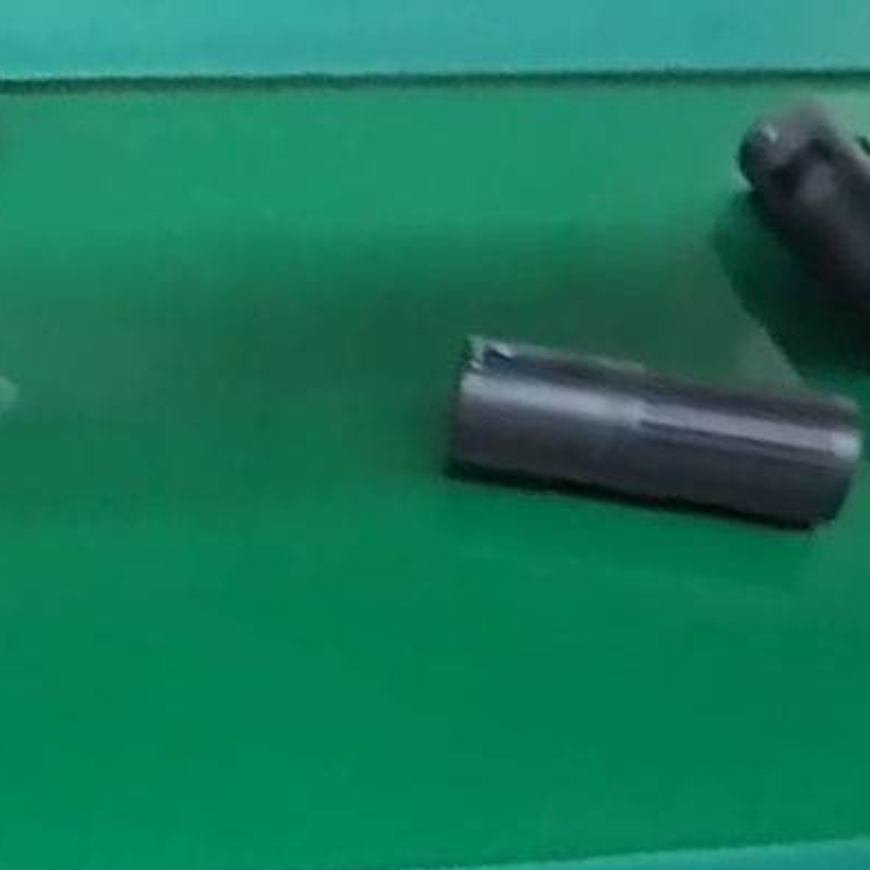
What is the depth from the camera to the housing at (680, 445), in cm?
59.4
